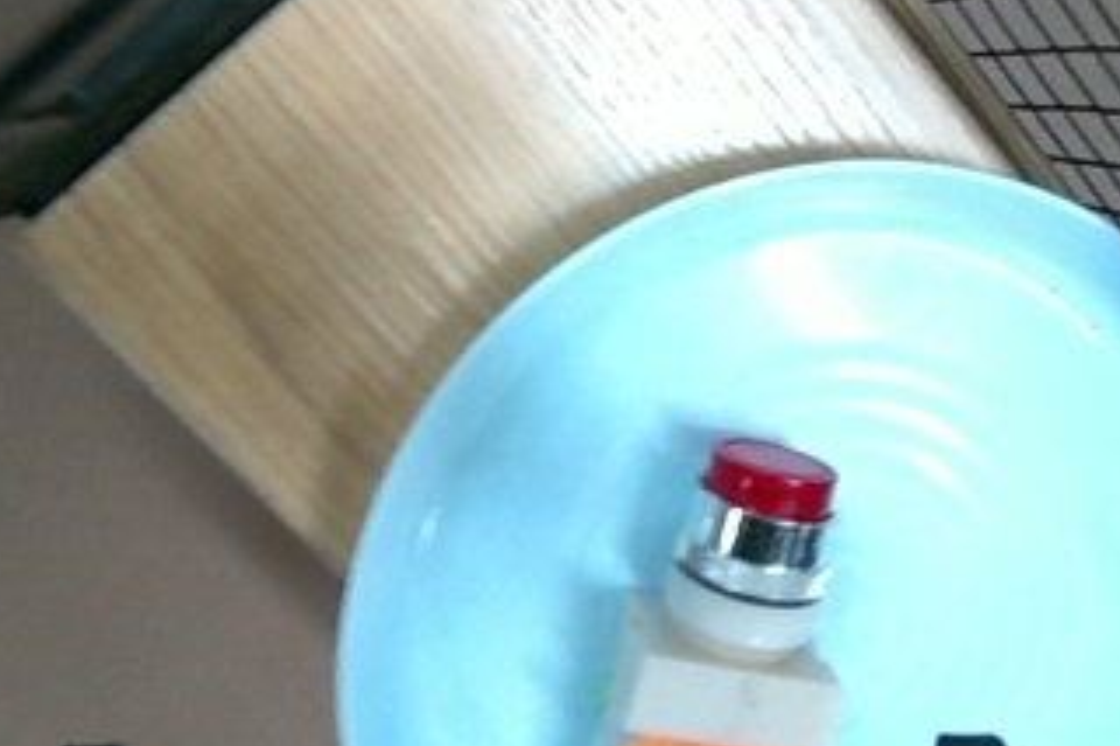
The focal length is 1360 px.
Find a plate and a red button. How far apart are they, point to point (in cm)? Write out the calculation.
Plate: pixel (1072, 530), depth ≈ 26.5 cm
Red button: pixel (768, 478), depth ≈ 23.4 cm
Difference in the image plane ≈ 6.5 cm
Depth difference = 26.5 - 23.4 = 3.1 cm
Straight-line distance = √(difference in the image plane² + depth difference²) = √(6.5² + 3.1²) = 7.2 cm
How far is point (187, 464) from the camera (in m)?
0.404
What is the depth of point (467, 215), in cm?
24.4
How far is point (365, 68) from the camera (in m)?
0.237
